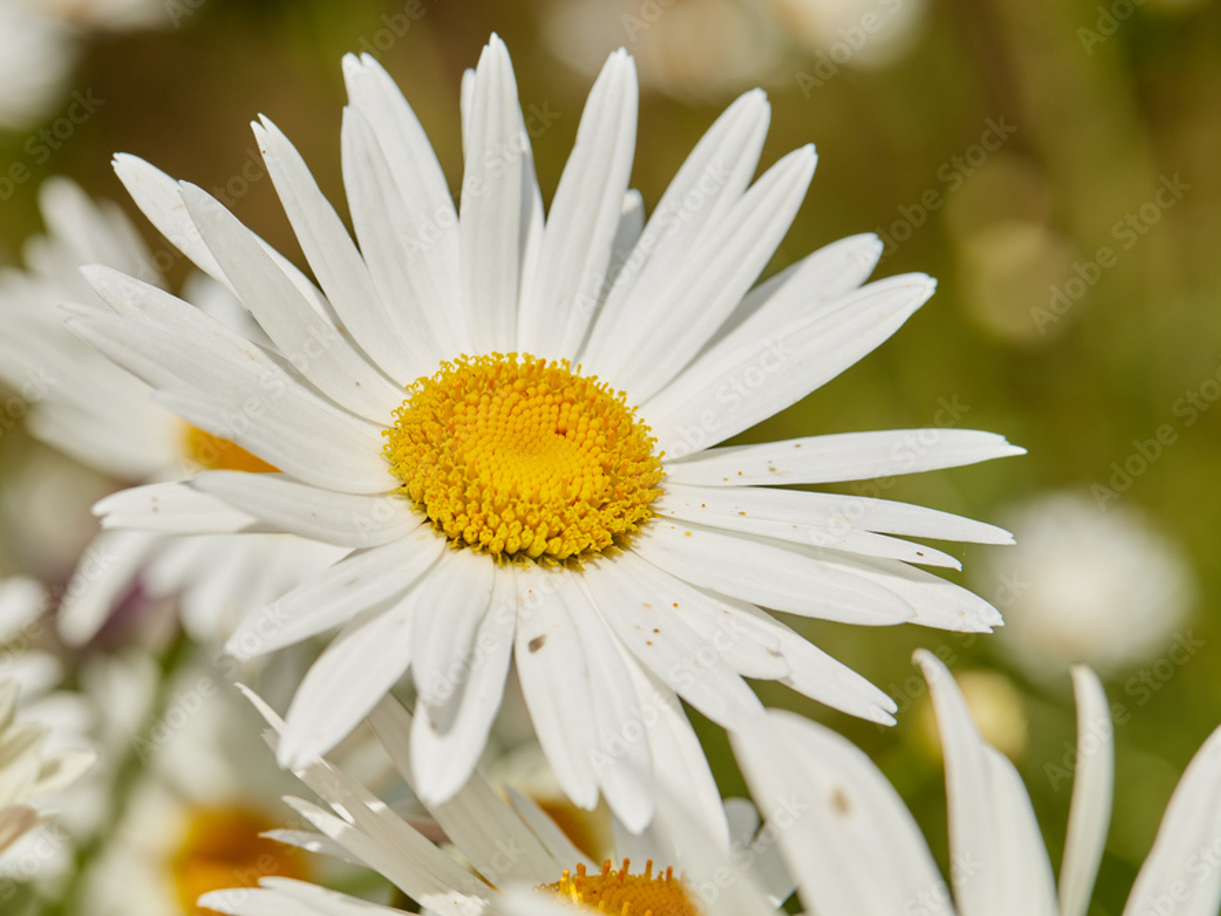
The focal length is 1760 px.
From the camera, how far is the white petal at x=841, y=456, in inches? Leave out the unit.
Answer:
5.6
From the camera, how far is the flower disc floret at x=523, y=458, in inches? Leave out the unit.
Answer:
5.6
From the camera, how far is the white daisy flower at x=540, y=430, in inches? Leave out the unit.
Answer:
5.7
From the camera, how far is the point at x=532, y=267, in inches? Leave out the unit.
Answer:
6.0
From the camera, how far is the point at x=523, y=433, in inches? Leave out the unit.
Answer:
5.6
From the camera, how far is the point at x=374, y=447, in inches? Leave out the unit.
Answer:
5.5
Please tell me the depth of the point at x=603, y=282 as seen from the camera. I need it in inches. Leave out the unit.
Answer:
6.0
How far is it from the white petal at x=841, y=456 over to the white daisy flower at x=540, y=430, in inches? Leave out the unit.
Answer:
1.0
